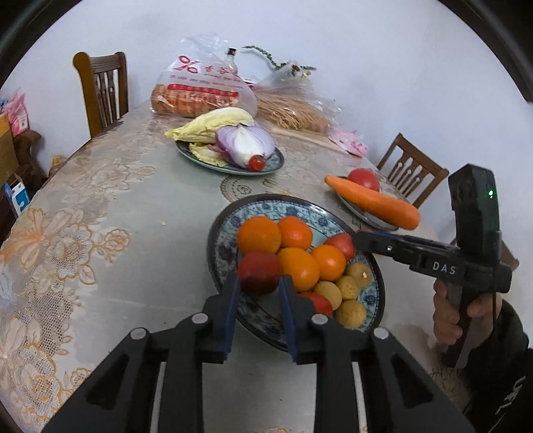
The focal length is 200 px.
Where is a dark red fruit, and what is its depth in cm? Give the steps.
Location: (259, 271)
Opposite edges: (259, 252), (259, 294)
Size in the image = 294 - 252 = 42 px
Actual size ≈ 2.8 cm
Distance = focal length * actual size / size in the image = 200 * 2.8 / 42 = 13.3 cm
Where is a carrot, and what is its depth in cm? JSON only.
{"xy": [373, 202], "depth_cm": 26.4}
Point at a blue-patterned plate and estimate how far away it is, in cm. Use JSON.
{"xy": [230, 213], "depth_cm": 18.8}
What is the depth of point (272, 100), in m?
0.539
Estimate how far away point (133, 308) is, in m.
0.114
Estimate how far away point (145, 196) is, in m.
0.195
